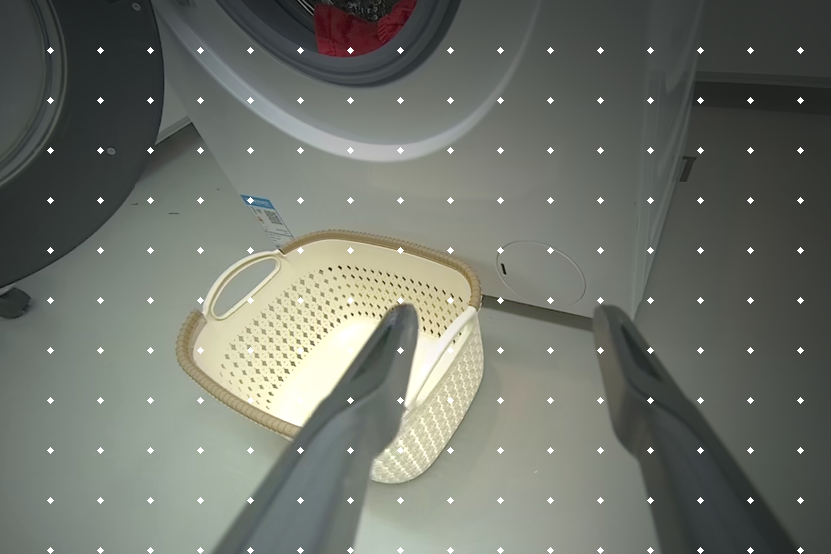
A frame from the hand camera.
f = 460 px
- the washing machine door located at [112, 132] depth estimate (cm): 42.7
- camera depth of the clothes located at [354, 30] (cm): 47.1
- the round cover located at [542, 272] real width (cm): 10.0
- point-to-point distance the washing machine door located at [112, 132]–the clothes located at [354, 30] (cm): 25.5
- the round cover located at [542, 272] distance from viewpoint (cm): 49.2
